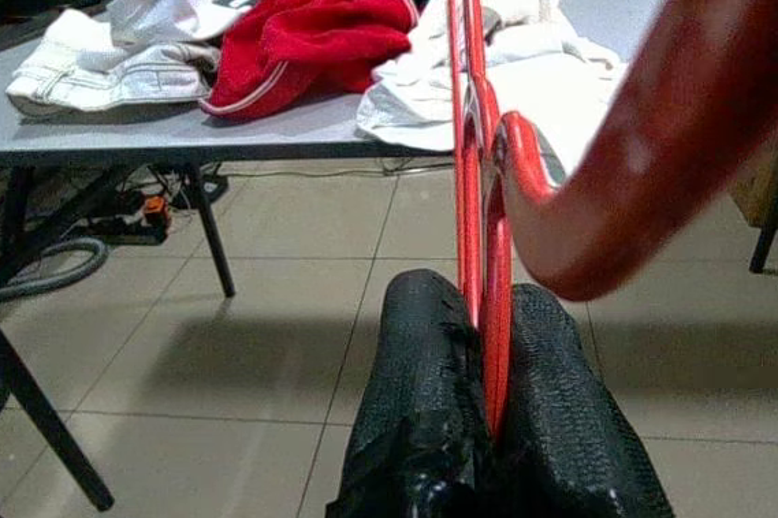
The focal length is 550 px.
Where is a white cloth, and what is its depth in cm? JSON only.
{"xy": [52, 82], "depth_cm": 51.0}
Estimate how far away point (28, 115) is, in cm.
52.0
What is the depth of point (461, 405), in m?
0.062
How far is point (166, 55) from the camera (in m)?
0.520
